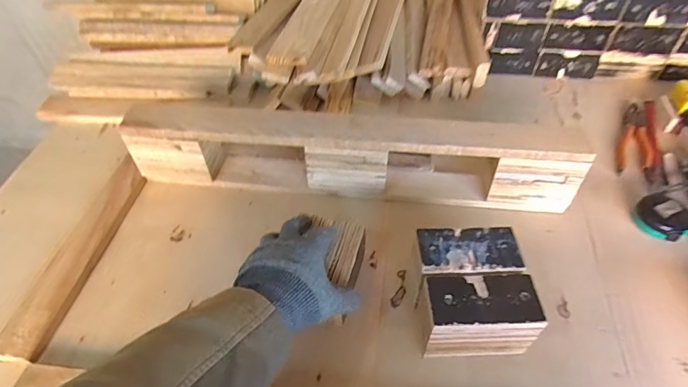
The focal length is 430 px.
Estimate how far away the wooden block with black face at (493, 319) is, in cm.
48.9
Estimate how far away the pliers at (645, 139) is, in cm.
74.0
